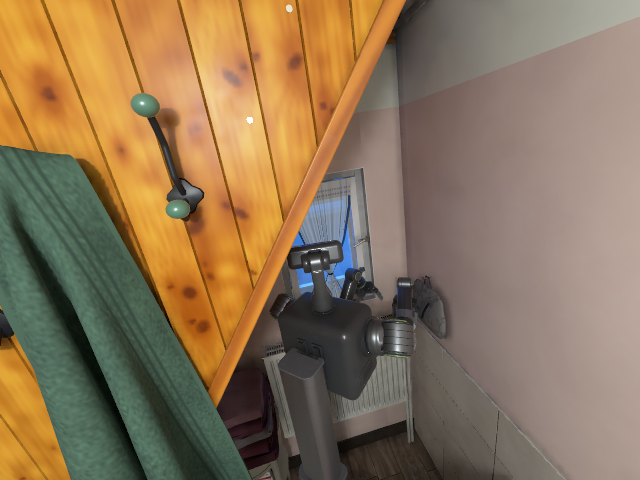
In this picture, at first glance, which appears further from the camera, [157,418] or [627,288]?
[627,288]

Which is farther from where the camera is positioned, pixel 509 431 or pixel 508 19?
pixel 509 431

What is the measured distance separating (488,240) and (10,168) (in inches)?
43.18

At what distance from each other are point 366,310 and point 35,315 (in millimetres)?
751

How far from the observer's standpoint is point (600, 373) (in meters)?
0.64

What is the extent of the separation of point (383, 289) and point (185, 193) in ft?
4.33

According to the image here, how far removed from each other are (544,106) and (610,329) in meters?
0.53

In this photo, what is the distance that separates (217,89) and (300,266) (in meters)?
0.55

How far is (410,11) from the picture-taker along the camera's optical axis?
3.364ft

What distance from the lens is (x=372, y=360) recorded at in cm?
91.6

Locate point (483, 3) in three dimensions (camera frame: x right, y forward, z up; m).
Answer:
(0.448, 0.736, 0.648)

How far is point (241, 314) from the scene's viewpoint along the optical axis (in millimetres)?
523

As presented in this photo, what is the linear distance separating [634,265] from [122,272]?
0.94 meters

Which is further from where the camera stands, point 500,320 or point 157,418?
point 500,320

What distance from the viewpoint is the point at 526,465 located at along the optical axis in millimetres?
924

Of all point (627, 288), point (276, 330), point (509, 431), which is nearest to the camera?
point (627, 288)

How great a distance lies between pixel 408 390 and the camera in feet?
5.66

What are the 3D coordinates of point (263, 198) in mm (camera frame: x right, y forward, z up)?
(-98, 467, 72)

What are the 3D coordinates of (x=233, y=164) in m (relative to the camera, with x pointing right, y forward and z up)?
(-0.142, 0.441, 0.124)

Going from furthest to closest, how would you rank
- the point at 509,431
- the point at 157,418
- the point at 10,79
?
the point at 509,431 > the point at 157,418 > the point at 10,79

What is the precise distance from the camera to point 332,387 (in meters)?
0.87

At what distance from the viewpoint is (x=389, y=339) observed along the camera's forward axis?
0.80 metres

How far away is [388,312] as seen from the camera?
161.2 centimetres
